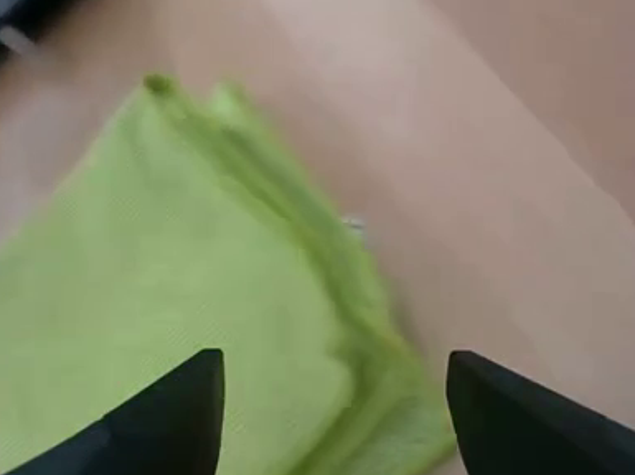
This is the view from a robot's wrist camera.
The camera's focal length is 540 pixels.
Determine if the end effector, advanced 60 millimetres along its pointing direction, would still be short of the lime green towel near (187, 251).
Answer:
Yes.
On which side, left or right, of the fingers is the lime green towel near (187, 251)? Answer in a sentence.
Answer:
To bring the tool in line with the lime green towel near (187, 251), nudge it left.
